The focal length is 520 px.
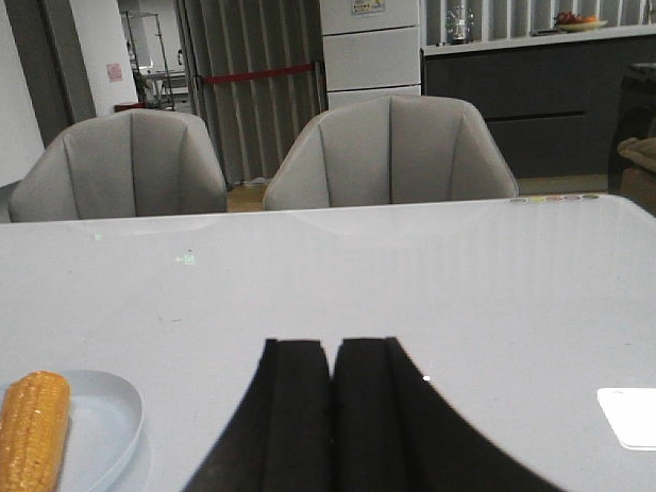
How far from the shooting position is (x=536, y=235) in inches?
28.66

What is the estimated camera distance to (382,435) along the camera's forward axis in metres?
0.089

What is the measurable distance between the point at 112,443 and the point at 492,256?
1.582 feet

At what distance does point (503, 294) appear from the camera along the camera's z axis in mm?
576

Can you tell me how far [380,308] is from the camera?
1.862 ft

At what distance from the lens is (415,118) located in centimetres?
105.3

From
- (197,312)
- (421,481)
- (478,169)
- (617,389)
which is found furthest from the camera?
(478,169)

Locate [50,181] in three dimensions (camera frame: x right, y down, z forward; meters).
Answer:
(-0.634, -0.148, 1.197)

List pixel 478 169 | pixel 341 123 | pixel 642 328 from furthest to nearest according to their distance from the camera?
pixel 341 123 → pixel 478 169 → pixel 642 328

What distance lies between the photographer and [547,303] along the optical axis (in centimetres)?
55.1

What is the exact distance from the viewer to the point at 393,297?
0.591 meters

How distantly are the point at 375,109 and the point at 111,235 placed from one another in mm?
572

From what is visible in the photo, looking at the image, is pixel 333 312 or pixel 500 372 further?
pixel 333 312

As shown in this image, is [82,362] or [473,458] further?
[82,362]

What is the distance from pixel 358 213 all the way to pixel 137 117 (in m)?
0.681

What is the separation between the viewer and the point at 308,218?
88.2 cm

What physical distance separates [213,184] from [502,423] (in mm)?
881

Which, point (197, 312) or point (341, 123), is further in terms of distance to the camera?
point (341, 123)

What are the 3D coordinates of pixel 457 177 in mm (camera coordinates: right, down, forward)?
(248, -130, 1001)

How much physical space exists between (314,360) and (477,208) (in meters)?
0.795

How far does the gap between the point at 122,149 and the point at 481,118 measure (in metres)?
0.827

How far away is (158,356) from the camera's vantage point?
51.4 cm

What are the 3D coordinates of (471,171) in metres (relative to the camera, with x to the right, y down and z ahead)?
(0.267, -0.138, 0.976)
